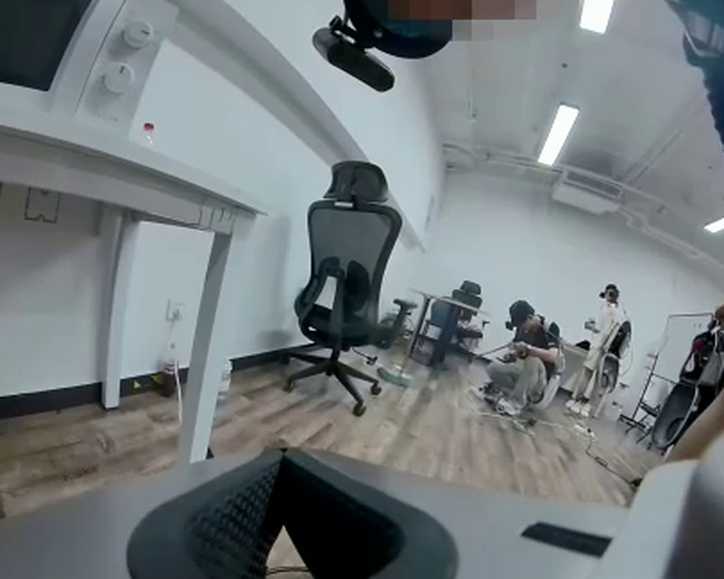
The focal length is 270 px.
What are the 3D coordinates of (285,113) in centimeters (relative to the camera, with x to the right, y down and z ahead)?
(-32.5, -87.7, 119.3)

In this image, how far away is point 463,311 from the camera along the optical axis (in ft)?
14.093

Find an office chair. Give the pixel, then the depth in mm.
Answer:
[349, 286], 1356 mm

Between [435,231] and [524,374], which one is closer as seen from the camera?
[524,374]

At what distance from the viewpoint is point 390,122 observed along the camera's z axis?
205.2 cm

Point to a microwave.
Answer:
(6, 27)

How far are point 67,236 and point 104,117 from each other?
57.0 cm

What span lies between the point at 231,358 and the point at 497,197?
4831mm

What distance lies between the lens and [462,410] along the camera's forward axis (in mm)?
1921

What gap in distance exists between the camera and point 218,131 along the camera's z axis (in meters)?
0.877

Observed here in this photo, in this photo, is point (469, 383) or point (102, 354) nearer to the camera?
point (102, 354)

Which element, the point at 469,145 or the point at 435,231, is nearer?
the point at 469,145

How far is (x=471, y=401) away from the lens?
86.90 inches

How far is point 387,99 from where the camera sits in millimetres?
1905

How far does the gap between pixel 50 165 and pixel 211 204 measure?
231mm

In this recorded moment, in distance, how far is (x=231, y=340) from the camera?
1236mm

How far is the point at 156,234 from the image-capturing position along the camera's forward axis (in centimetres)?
74.7

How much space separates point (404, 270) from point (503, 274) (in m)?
1.699

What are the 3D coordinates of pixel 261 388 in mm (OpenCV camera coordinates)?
(-493, 508, 1245)
